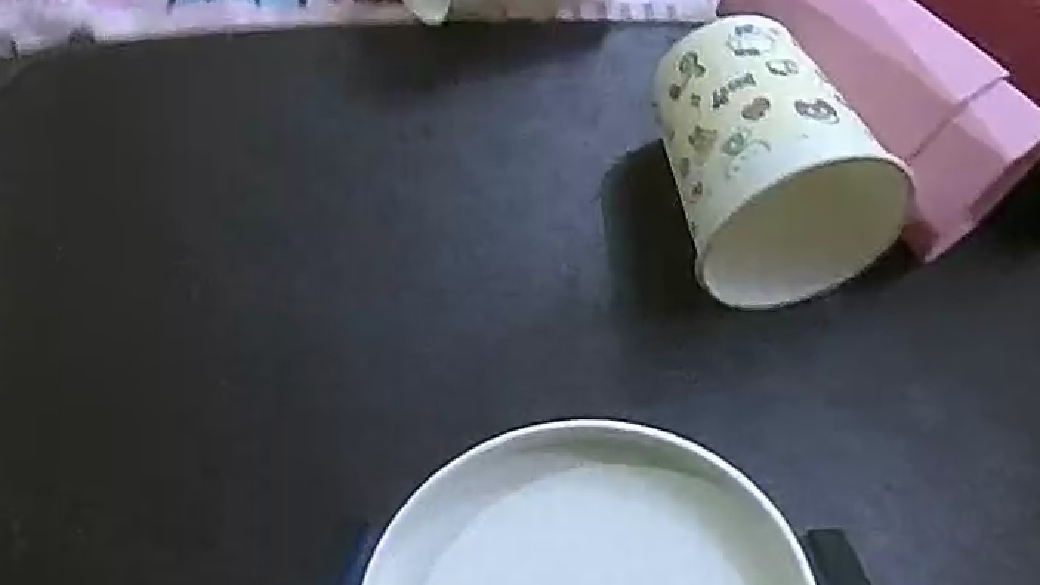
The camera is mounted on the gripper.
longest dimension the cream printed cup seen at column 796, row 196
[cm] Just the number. 9.1
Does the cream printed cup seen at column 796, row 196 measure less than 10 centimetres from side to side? Yes
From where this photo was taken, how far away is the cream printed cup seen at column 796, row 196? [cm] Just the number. 24.7
